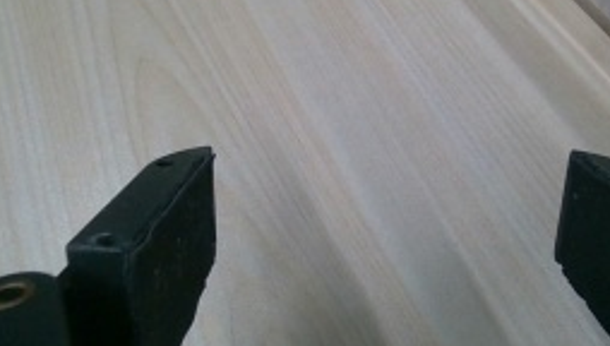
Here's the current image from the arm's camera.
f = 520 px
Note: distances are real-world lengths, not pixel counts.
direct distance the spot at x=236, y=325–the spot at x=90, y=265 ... 7.4 cm
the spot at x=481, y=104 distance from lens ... 15.2 cm
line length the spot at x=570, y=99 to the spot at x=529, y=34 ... 2.6 cm
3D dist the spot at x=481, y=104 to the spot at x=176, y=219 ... 10.5 cm
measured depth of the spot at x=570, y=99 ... 14.9 cm
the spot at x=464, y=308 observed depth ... 13.0 cm
